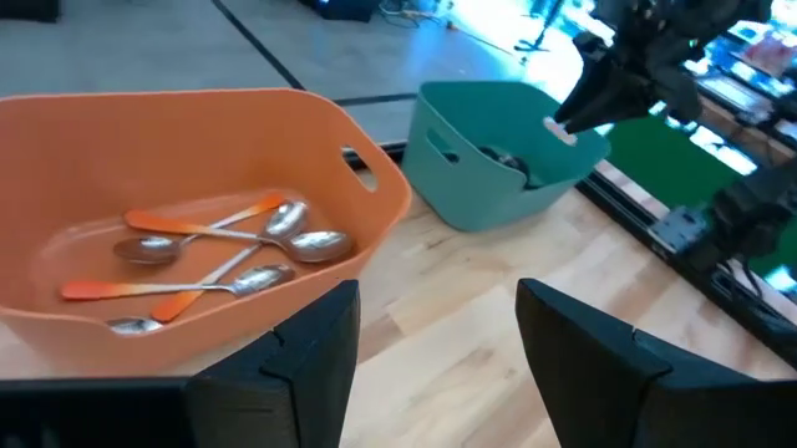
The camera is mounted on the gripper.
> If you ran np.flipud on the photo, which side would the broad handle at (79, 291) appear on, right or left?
left
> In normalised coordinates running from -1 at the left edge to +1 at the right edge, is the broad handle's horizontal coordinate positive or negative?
negative
